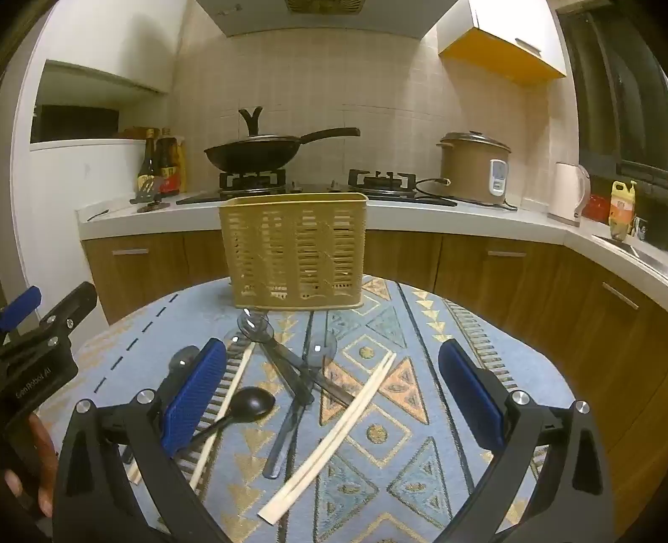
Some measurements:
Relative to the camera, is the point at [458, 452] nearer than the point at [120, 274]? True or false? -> true
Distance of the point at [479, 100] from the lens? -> 35.3 inches
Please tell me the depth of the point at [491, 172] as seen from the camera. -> 27.2 inches
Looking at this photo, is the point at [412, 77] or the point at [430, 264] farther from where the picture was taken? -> the point at [412, 77]
